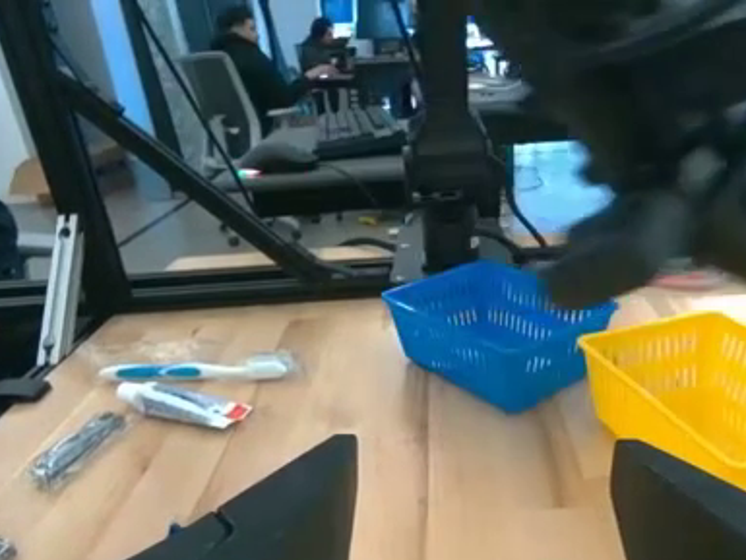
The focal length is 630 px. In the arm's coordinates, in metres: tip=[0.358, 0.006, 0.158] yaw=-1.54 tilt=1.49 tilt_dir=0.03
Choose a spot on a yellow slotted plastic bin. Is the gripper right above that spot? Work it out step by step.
Yellow slotted plastic bin: at (708, 390)
Where the gripper would land: below the image
Offset right in the image ≈ 0.167 m
Offset up in the image ≈ 0.292 m
Image right, in the arm's axes = (cos(yaw), sin(yaw)) = (cos(-1.54), sin(-1.54)) = (0.031, -1.000)
Image up, in the arm's axes = (-sin(yaw), cos(yaw)) = (1.000, 0.031)
Move = offset right × image right + offset up × image up = 0.167 × (0.031, -1.000) + 0.292 × (1.000, 0.031) = (0.297, -0.158) m
Goal = tip + move = (0.358, 0.006) + (0.297, -0.158) = (0.655, -0.152) m
Length of the move = √(0.297² + (-0.158)²) = 0.336 m
Lined up (within 0.02 m)? 0.336 ≥ 0.02, so no
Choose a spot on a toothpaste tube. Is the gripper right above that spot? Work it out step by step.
Toothpaste tube: at (161, 400)
Where the gripper would land: below the image
Offset right in the image ≈ -0.223 m
Offset up in the image ≈ 0.311 m
Image right, in the arm's axes = (cos(yaw), sin(yaw)) = (cos(-1.54), sin(-1.54)) = (0.031, -1.000)
Image up, in the arm's axes = (-sin(yaw), cos(yaw)) = (1.000, 0.031)
Move = offset right × image right + offset up × image up = -0.223 × (0.031, -1.000) + 0.311 × (1.000, 0.031) = (0.304, 0.233) m
Goal = tip + move = (0.358, 0.006) + (0.304, 0.233) = (0.662, 0.239) m
Length of the move = √(0.304² + 0.233²) = 0.383 m
Lined up (within 0.02 m)? 0.383 ≥ 0.02, so no
